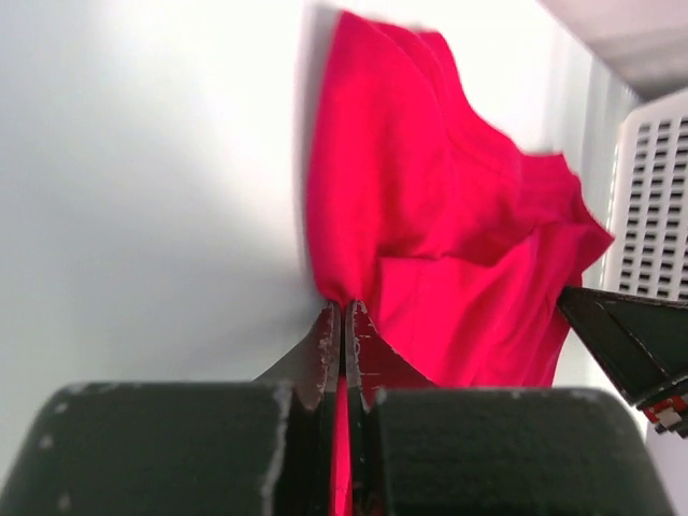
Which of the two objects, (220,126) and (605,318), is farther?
(605,318)

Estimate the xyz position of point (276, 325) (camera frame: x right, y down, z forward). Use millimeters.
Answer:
(-23, 23, 140)

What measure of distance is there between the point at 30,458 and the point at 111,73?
0.323ft

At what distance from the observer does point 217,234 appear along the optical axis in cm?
12.3

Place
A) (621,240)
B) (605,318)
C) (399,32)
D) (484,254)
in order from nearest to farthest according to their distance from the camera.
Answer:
(399,32), (484,254), (605,318), (621,240)

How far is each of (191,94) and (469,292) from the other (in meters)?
0.149

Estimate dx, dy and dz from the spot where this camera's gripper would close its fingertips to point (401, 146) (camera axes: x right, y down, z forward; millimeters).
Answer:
(23, -60, 12)

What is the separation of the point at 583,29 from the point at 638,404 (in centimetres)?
23.5

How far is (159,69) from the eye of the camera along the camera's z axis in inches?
4.28

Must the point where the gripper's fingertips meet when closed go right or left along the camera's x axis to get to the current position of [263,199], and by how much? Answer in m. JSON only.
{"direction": "left", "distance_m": 0.024}

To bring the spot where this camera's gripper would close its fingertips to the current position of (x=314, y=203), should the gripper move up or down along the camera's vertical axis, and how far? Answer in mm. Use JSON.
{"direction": "up", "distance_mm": 36}

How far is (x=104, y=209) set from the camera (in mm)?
103

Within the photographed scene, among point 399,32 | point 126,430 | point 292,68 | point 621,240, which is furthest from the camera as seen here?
point 621,240

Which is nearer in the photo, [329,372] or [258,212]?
[329,372]

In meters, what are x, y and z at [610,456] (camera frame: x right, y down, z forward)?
(0.020, 0.015, 0.031)

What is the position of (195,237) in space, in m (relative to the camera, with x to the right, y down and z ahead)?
(-0.043, -0.006, 0.118)

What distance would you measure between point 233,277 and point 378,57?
0.094 metres

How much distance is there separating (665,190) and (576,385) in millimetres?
167

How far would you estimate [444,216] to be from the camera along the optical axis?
0.180 meters

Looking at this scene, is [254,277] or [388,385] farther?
[254,277]

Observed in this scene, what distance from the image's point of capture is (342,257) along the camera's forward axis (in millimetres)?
148

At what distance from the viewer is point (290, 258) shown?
0.141 m

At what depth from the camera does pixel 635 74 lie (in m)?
0.327

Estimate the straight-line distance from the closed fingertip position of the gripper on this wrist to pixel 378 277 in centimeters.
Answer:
2.2

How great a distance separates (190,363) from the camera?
0.121 m

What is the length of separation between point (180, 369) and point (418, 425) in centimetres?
10.4

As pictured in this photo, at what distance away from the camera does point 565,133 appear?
0.279 metres
